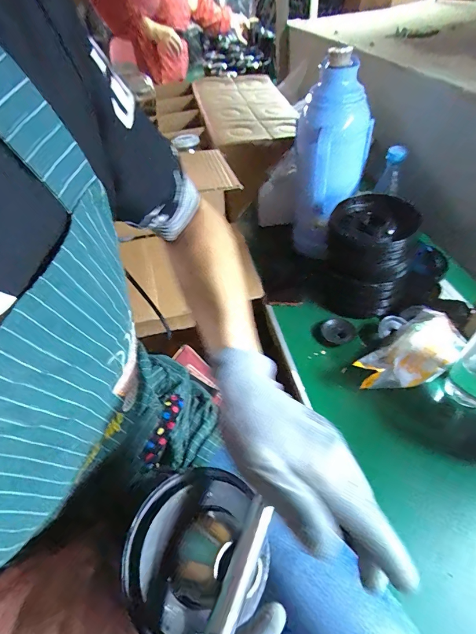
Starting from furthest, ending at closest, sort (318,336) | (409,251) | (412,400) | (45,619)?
1. (409,251)
2. (318,336)
3. (412,400)
4. (45,619)

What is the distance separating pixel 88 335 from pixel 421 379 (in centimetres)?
49.3

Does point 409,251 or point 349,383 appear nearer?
point 349,383

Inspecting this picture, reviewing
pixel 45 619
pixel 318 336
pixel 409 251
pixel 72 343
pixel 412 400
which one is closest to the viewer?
pixel 72 343

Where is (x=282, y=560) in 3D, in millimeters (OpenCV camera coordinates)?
(43, 236, 332)

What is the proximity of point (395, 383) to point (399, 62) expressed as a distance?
664 millimetres

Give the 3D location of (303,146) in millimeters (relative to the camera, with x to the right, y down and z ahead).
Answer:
(122, -318, 639)

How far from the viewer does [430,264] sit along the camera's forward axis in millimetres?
737

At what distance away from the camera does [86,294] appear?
0.912 ft

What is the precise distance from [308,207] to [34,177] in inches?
23.78

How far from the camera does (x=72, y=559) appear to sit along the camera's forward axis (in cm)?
34.6

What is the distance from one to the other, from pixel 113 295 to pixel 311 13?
2312mm

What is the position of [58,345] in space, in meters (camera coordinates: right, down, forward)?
(-0.142, 0.023, 0.270)

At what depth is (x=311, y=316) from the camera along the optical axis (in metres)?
0.660

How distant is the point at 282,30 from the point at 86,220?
1242 mm

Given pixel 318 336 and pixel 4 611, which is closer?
pixel 4 611

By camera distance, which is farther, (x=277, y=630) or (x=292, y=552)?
(x=292, y=552)

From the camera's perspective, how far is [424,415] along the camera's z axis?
1.741 ft

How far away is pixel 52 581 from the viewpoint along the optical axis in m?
0.333

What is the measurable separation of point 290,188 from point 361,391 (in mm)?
443

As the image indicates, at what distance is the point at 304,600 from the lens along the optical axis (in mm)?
312

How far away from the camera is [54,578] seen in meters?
0.334

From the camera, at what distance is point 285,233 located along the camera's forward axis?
83.5cm
